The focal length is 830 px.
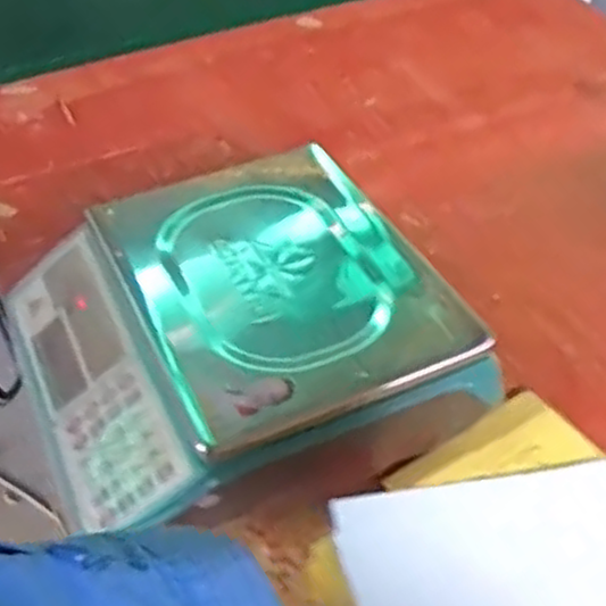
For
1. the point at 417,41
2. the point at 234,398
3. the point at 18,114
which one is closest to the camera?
the point at 234,398

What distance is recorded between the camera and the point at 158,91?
102.9 centimetres

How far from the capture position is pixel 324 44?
1.098m

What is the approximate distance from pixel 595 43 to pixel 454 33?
0.184 meters

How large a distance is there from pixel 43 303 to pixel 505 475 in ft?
1.437

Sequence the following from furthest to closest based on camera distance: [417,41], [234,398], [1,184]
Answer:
[417,41], [1,184], [234,398]

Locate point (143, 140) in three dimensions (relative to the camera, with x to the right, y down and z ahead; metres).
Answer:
(-0.185, -0.188, 0.974)

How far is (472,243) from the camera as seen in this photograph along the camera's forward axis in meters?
0.822

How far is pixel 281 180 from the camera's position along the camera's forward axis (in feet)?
2.387

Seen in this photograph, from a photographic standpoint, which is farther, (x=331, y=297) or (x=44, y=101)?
(x=44, y=101)

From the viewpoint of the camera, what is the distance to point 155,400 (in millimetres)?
586

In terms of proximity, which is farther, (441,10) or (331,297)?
(441,10)

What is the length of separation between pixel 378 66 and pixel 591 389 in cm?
54.8

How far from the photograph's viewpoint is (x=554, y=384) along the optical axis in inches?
26.62

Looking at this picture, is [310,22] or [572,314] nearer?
[572,314]

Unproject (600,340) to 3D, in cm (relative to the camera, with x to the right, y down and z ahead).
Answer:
(25.9, 3.3, 71.9)

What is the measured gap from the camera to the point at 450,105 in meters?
1.005

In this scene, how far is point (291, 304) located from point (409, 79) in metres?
0.534

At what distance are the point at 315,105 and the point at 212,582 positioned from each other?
0.812 m

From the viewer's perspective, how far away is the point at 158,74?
3.462 ft

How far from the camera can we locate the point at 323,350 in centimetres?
58.1

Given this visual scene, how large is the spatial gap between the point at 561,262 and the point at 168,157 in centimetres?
44.9

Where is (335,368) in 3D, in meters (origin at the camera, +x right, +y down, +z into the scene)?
(0.023, 0.045, 0.570)
